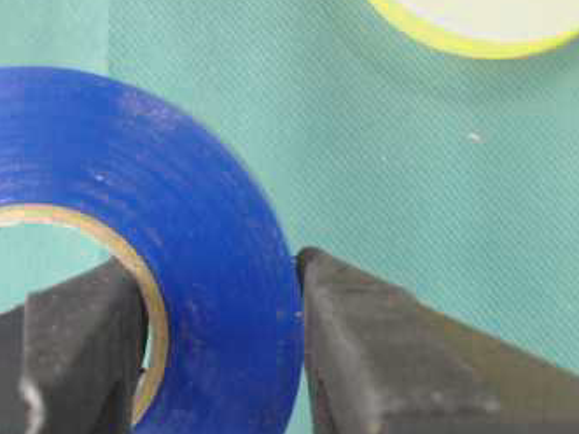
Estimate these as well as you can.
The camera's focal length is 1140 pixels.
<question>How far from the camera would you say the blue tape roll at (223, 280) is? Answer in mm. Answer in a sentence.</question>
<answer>From the lens, the blue tape roll at (223, 280) is about 145 mm away.</answer>
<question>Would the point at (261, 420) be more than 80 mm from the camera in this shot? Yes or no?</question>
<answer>yes</answer>
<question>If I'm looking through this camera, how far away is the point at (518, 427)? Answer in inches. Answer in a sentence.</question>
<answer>The point at (518, 427) has a depth from the camera of 3.5 in.</answer>
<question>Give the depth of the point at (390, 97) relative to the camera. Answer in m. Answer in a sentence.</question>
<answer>The point at (390, 97) sits 0.262 m from the camera.</answer>
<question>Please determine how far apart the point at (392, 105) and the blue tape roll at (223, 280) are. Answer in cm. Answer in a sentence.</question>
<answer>A straight line from the point at (392, 105) to the blue tape roll at (223, 280) would be 12.6 cm long.</answer>
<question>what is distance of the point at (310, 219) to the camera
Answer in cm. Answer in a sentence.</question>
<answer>Along the camera's viewing axis, the point at (310, 219) is 26.1 cm out.</answer>
